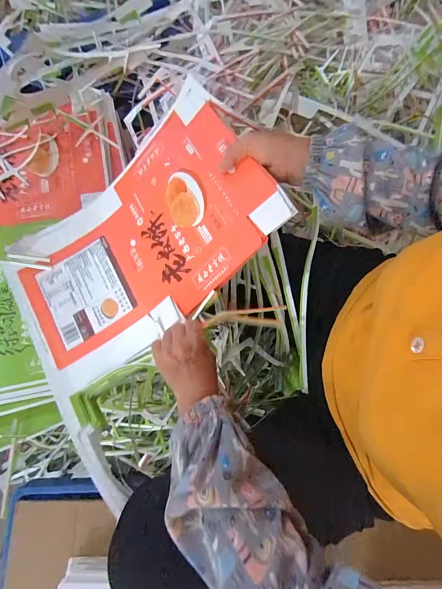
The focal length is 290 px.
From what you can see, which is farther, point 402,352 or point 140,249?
point 140,249

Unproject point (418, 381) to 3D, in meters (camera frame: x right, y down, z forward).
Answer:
(0.142, 0.063, 0.206)

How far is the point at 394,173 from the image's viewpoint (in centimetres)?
34.7

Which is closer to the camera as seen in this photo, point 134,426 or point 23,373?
point 23,373

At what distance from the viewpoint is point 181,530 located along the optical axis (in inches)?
11.07

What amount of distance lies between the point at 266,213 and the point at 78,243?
368 mm

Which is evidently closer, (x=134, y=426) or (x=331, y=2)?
(x=134, y=426)

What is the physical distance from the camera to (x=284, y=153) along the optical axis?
372 millimetres

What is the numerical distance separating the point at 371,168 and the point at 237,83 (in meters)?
0.395

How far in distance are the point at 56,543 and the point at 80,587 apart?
20.5cm

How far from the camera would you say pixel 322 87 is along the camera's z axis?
0.604 m

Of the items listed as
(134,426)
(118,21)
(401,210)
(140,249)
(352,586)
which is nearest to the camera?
(352,586)

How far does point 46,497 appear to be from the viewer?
0.553m

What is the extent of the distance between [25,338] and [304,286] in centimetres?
49.0

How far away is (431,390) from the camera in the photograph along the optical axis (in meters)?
0.197

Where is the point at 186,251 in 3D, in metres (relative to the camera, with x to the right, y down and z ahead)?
(-0.052, -0.065, 0.433)

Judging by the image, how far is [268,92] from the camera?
602 mm

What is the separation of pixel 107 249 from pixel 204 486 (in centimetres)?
41.4

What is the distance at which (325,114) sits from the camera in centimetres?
59.6

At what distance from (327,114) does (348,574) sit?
0.706m

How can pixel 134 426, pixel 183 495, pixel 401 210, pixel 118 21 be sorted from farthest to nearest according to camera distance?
pixel 118 21
pixel 134 426
pixel 401 210
pixel 183 495

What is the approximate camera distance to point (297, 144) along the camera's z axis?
36.5 centimetres

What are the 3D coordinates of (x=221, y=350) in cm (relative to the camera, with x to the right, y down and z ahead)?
(0.0, 10.8, 54.9)
